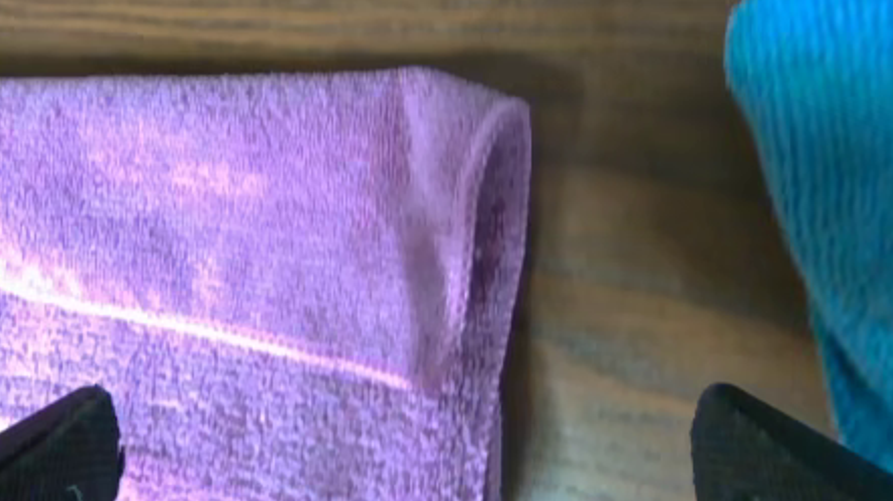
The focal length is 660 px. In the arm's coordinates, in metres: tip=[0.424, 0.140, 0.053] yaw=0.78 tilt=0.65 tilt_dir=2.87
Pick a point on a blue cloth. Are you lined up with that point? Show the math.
Blue cloth: at (889, 41)
Spot straight below the gripper: (476, 390)
Offset right in the image ≈ 0.070 m
Offset up in the image ≈ 0.060 m
Image right, in the arm's axes = (cos(yaw), sin(yaw)) = (cos(0.78), sin(0.78)) = (0.711, 0.703)
Image up, in the arm's axes = (-sin(yaw), cos(yaw)) = (-0.703, 0.711)
Move = offset right × image right + offset up × image up = 0.070 × (0.711, 0.703) + 0.060 × (-0.703, 0.711) = (0.008, 0.092) m
Target = tip + move = (0.424, 0.140) + (0.008, 0.092) = (0.432, 0.232) m
Length of the move = √(0.008² + 0.092²) = 0.092 m
Lined up (within 0.02 m)? 0.092 ≥ 0.02, so no
